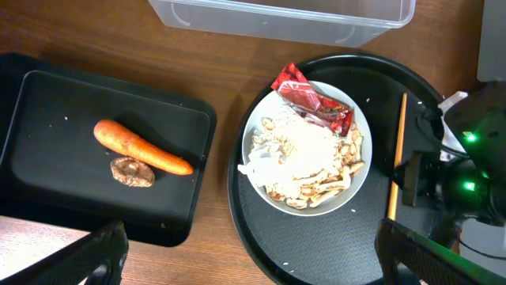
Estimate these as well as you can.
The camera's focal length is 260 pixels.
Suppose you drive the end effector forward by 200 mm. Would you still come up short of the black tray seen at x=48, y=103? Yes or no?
Yes
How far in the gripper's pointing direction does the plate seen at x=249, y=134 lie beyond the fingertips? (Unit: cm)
In the pointing direction, the distance still to close between the jaws and the plate seen at x=249, y=134 is 25 cm.
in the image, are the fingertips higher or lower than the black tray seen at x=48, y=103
In the image, the fingertips appear lower than the black tray seen at x=48, y=103.
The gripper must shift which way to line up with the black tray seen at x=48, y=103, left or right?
From the hand's current position, the black tray seen at x=48, y=103 is to the left.
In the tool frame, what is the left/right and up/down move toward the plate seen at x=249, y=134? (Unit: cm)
The alignment correction needed for the plate seen at x=249, y=134 in the end effector's frame is 1 cm to the left and 7 cm down.
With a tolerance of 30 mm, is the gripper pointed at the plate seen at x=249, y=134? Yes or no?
No
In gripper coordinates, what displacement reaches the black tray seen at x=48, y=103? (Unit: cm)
In the end effector's own frame, reaching the black tray seen at x=48, y=103 takes a move of 27 cm to the left, 3 cm down and 25 cm forward.
